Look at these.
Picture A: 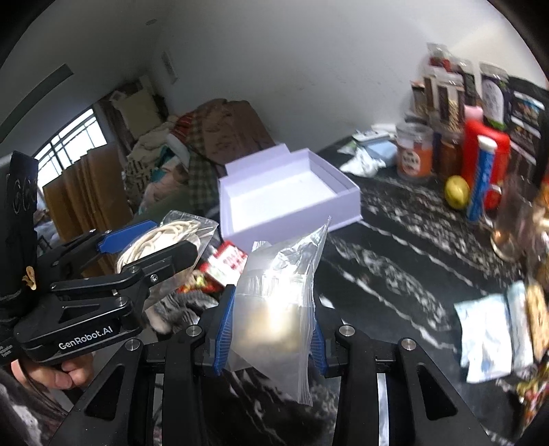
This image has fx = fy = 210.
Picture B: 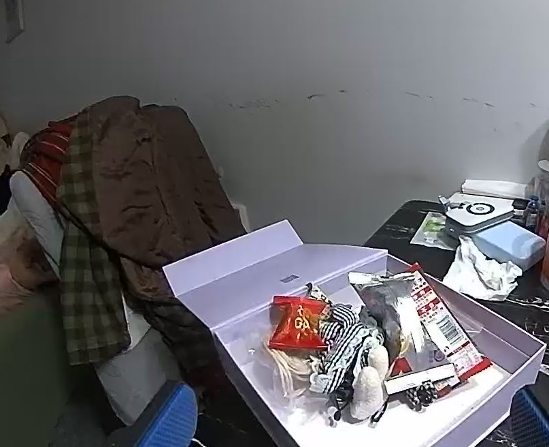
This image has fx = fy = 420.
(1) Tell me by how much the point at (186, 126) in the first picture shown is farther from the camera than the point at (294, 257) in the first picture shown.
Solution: roughly 706mm
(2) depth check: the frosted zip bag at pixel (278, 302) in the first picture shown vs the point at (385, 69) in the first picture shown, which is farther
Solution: the point at (385, 69) in the first picture shown
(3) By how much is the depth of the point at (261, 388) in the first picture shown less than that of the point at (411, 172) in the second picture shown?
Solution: 566mm
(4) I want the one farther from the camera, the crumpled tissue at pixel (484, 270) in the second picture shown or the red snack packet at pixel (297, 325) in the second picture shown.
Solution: the crumpled tissue
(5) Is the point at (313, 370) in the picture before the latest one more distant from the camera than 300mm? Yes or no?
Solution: no
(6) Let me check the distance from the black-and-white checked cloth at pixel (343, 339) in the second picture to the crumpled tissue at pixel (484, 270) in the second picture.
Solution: roughly 259mm
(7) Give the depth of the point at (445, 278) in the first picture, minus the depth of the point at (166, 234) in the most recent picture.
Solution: -665mm
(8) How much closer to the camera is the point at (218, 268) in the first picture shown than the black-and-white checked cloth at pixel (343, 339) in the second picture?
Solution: 75mm
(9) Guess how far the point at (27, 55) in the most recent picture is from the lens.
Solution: roughly 1564mm
